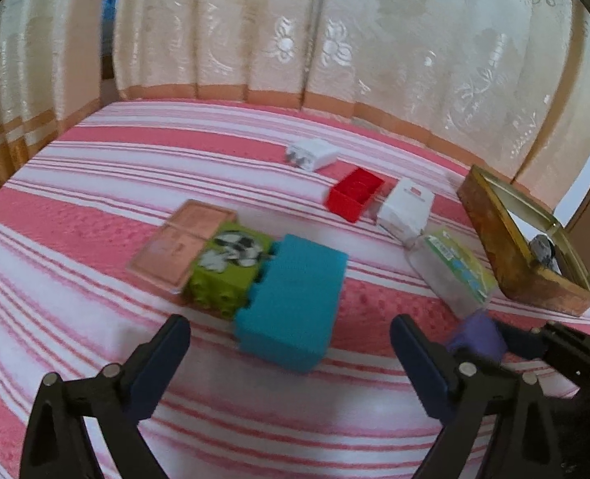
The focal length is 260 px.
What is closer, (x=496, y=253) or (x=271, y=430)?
(x=271, y=430)

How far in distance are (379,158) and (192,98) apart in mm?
341

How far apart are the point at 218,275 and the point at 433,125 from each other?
0.467 m

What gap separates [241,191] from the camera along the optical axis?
21.3 centimetres

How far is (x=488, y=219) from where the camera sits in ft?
0.762

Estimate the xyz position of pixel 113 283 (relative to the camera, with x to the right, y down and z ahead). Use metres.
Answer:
(-0.114, 0.027, 0.127)

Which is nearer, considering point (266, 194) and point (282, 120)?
point (266, 194)

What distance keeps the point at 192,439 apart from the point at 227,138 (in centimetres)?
29.5

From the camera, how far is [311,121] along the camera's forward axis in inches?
14.70

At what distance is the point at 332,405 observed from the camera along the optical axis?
0.107 meters

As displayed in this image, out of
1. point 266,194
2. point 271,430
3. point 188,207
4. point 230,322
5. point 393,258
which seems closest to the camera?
point 271,430

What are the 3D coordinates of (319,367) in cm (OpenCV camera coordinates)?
(1.3, 6.8, 12.1)

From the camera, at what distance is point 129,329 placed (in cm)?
11.1

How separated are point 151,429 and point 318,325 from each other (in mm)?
97

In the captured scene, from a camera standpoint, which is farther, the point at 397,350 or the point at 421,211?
the point at 421,211

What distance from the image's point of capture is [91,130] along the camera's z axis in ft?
0.878

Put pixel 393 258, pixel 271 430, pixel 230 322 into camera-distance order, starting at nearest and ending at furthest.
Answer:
pixel 271 430 < pixel 230 322 < pixel 393 258

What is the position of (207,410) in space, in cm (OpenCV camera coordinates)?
(-4.1, 8.0, 9.4)

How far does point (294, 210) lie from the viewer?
207mm

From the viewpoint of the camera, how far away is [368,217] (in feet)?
0.724

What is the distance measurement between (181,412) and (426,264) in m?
0.185

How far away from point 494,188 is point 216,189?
1.296ft

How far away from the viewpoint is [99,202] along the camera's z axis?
0.171 meters
